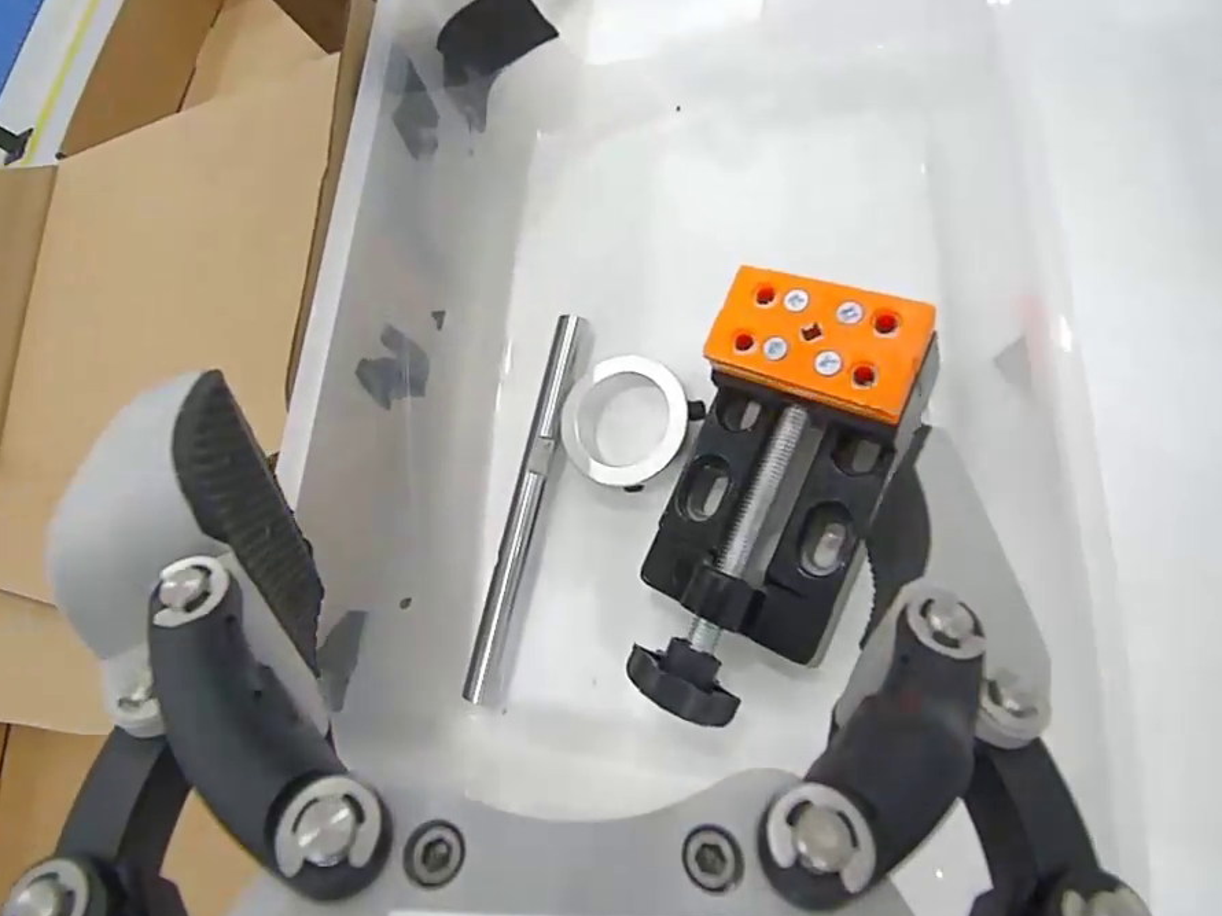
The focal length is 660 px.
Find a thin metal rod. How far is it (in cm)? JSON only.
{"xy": [545, 426], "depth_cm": 26.3}
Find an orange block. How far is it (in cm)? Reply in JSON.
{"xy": [850, 350], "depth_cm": 18.7}
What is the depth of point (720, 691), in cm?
19.4
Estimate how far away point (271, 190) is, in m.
0.313
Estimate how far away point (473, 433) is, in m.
0.270
